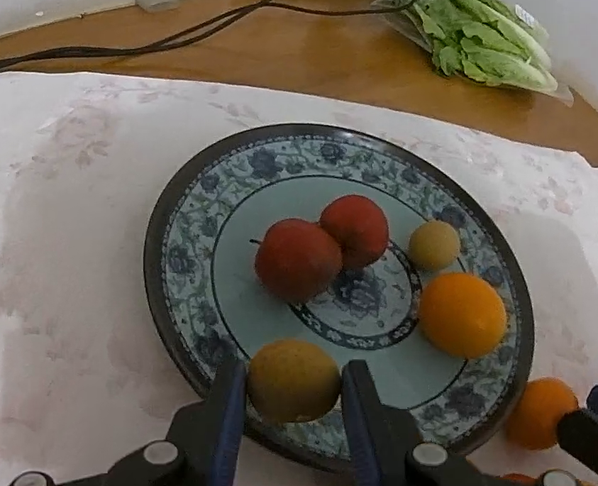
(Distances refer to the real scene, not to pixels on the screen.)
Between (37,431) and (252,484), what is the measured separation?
7.6 cm

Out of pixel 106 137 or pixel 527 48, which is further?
pixel 527 48

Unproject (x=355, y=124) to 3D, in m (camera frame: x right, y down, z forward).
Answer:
(0.037, -0.077, 0.277)

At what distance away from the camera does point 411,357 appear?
0.171 m

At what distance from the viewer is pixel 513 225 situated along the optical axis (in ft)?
0.834

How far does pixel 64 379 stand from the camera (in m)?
0.133

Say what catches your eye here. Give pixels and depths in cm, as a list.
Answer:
- orange (464, 314): 16.1 cm
- blue patterned plate (230, 201): 19.5 cm
- yellow-brown pear (294, 379): 10.8 cm
- small yellow fruit (435, 243): 19.2 cm

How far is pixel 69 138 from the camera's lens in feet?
0.678

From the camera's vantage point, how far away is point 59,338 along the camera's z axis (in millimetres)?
142

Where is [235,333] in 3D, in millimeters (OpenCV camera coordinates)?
(-23, 33, 158)

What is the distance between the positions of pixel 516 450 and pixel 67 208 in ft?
0.749

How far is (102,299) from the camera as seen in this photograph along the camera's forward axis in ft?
0.514

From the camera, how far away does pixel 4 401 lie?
12.0cm

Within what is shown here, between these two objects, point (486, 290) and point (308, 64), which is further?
point (308, 64)

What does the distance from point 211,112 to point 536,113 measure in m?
0.350

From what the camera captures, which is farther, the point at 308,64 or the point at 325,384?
the point at 308,64

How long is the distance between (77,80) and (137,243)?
0.143 m

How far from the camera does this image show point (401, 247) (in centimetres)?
20.8
